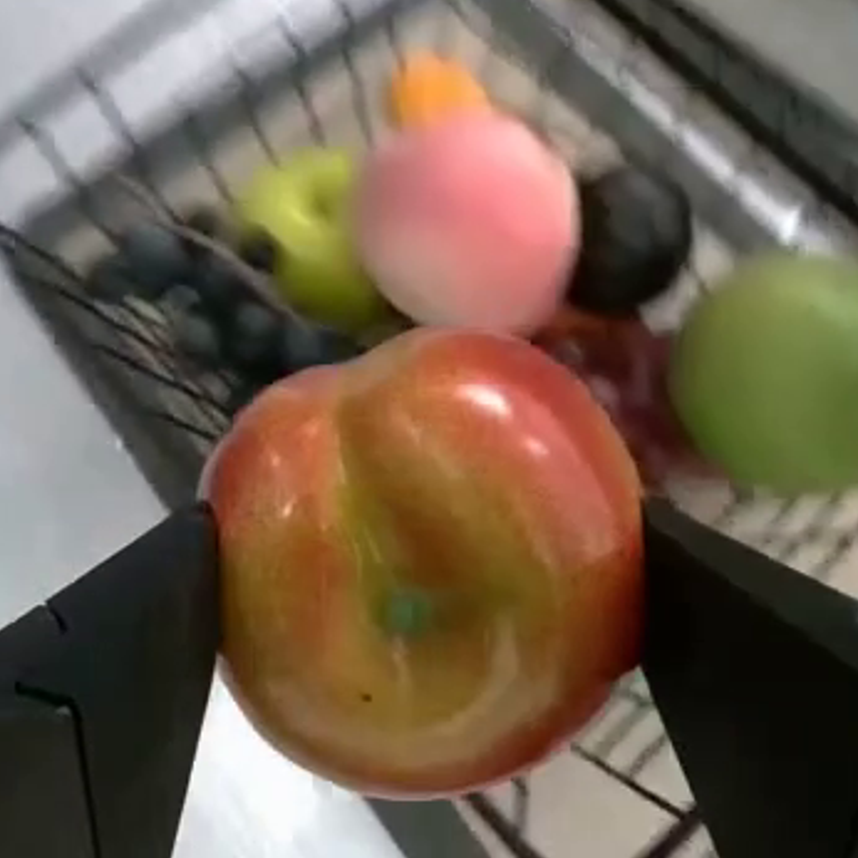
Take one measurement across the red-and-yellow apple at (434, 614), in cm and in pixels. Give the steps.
Actual size ≈ 5.7 cm
Opposite edges: (404, 334), (454, 795)
Size in pixels = √((454 − 404)² + (795 − 334)²) = 464 px
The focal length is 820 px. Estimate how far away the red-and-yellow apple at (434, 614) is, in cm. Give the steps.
Depth = focal length × actual size ÷ size in pixels = 820 × 5.7 ÷ 464 = 10.1 cm
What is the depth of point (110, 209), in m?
0.406
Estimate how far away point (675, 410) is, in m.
0.283
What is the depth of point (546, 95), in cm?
42.1
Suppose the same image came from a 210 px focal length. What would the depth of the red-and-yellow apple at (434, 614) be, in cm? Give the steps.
Depth = focal length × actual size ÷ size in pixels = 210 × 5.7 ÷ 464 = 2.6 cm
